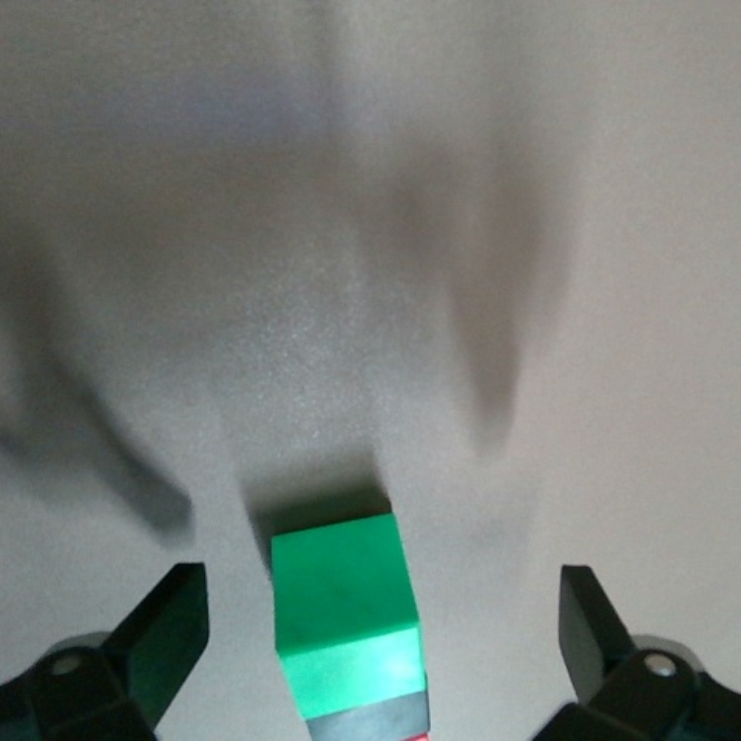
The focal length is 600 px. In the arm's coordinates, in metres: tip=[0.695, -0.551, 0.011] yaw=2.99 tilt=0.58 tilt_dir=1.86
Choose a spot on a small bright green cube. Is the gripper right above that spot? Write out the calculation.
Small bright green cube: at (348, 633)
Where the gripper would land: (384, 602)
Gap right in the picture ≈ -0.012 m
Gap up in the picture ≈ 0.019 m, ignoring height (the point only appears below the landing spot because of the viewpoint)
Picture right, in the arm's axes = (cos(yaw), sin(yaw)) = (cos(2.99), sin(2.99)) = (-0.989, 0.151)
Picture up, in the arm's axes = (-sin(yaw), cos(yaw)) = (-0.151, -0.989)
Move = gap right × picture right + gap up × picture up = -0.012 × (-0.989, 0.151) + 0.019 × (-0.151, -0.989) = (0.009, -0.021) m
Target = tip + move = (0.695, -0.551) + (0.009, -0.021) = (0.704, -0.572) m
Distance to move = √(0.009² + (-0.021)²) = 0.023 m
Lined up (within 0.02 m)? 0.023 ≥ 0.02, so no
